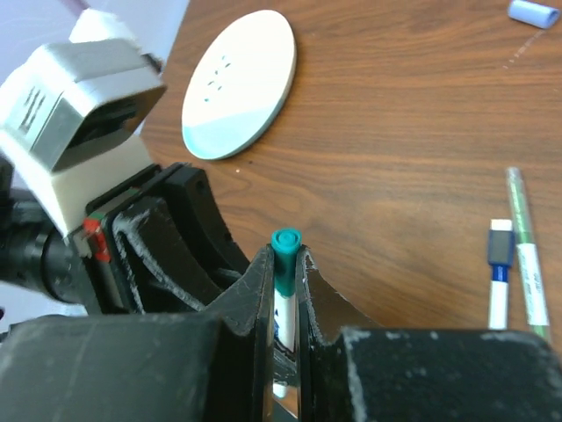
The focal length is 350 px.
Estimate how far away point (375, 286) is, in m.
0.277
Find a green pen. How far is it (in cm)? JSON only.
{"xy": [536, 302], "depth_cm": 20.2}
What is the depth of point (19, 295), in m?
0.585
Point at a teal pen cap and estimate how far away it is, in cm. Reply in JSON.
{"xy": [285, 239], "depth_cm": 13.9}
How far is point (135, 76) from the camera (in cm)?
12.2
